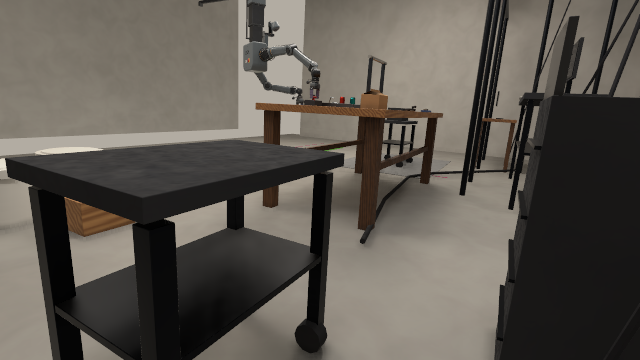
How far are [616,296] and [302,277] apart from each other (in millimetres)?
1125

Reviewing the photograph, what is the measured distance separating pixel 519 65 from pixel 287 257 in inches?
272.95

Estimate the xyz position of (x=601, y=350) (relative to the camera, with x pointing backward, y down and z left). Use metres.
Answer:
(-0.806, 0.418, -0.690)

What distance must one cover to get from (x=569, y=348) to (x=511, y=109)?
661.7cm

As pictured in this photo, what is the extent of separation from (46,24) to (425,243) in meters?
7.193

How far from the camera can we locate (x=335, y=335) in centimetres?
117.6

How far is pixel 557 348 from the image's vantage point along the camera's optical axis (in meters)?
0.852

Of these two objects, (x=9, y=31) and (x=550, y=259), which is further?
(x=9, y=31)

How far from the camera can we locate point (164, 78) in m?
7.746

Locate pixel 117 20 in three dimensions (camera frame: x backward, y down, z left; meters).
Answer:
(-6.662, -3.232, 4.103)

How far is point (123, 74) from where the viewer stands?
272.62 inches

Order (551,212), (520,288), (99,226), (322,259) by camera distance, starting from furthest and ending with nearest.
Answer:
(99,226) → (322,259) → (520,288) → (551,212)

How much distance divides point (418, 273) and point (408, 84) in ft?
20.853

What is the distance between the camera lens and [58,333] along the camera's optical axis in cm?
73.6

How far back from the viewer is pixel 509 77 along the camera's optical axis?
6335mm

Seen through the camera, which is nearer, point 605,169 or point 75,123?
point 605,169

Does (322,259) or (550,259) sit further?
(322,259)

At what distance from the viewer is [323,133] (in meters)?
8.529

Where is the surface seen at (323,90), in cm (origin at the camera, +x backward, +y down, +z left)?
(-832.8, -226.7, -8.9)

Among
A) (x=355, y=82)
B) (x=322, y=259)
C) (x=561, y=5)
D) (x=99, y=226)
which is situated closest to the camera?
(x=322, y=259)

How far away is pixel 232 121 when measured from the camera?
986.8cm

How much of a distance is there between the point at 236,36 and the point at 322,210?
979.4 cm

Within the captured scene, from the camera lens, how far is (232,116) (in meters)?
9.836
